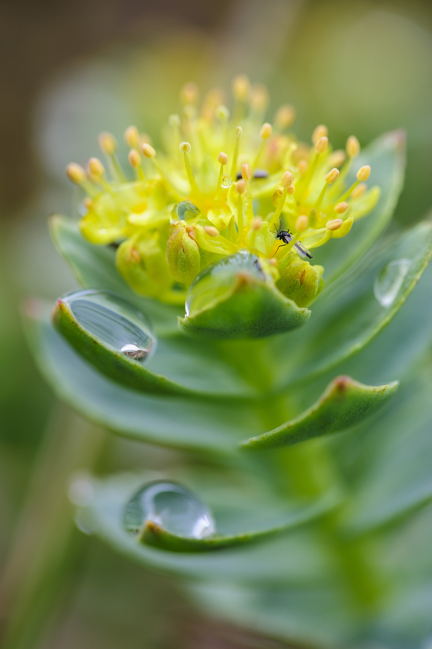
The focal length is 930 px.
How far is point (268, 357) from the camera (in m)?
0.067
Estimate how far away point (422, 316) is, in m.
0.069
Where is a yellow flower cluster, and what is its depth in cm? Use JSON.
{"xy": [222, 194], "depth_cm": 6.1}
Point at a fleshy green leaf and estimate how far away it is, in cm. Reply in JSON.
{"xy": [379, 216], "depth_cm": 6.7}
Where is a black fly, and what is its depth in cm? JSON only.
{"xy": [288, 239], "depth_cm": 5.9}
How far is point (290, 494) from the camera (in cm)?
7.2
